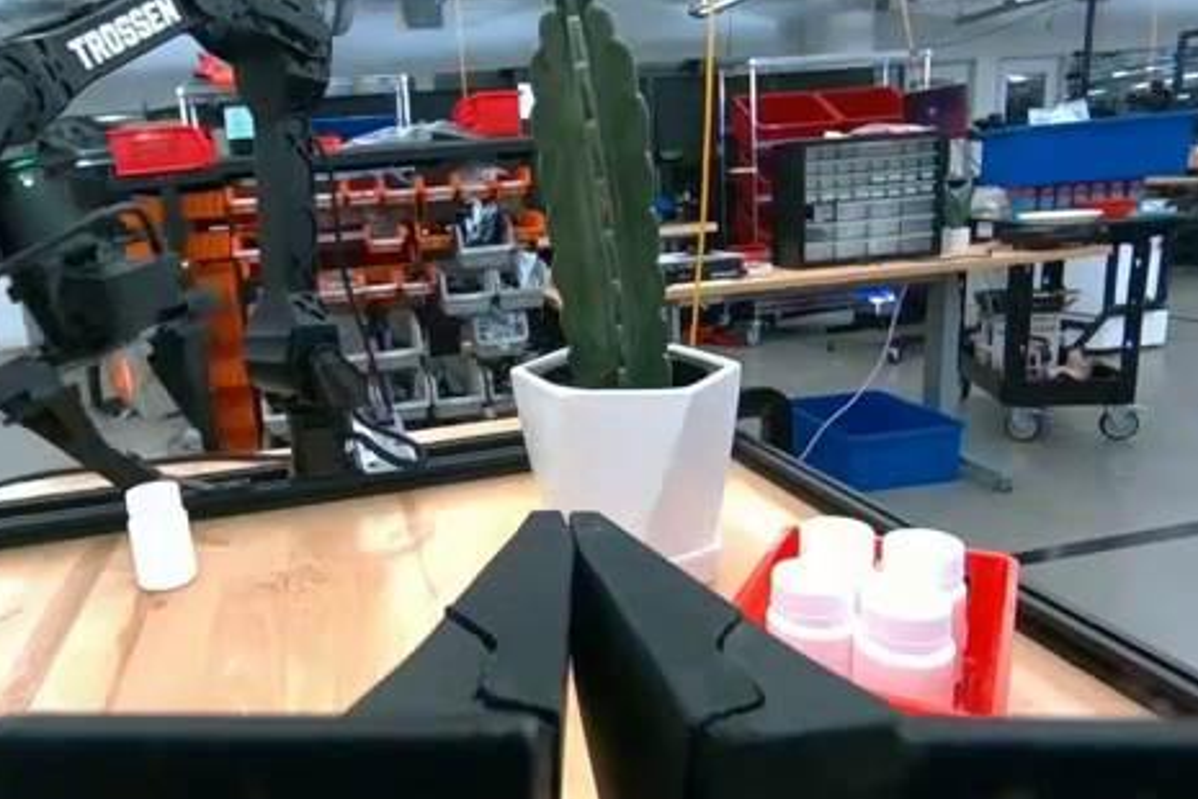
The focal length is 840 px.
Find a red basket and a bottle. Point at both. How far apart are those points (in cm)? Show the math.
Red basket: pixel (153, 148), depth ≈ 251.5 cm
Bottle: pixel (812, 594), depth ≈ 36.1 cm
Difference across the image ≈ 141.7 cm
Depth difference = 251.5 - 36.1 = 215.4 cm
Distance = sqrt(difference across the image^2 + depth difference^2) = sqrt(141.7^2 + 215.4^2) = 257.8 cm
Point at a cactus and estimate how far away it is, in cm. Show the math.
Pixel: (588, 101)
Opposite edges: (541, 189), (652, 179)
Size in pixels = sqrt((652 - 541)^2 + (189 - 179)^2) = 111 px
Physical size ≈ 6.6 cm
Distance = focal length * physical size / size in pixels = 840 * 6.6 / 111 = 49.9 cm
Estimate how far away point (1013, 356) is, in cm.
300.1
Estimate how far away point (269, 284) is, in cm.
68.6
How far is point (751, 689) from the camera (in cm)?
6.1
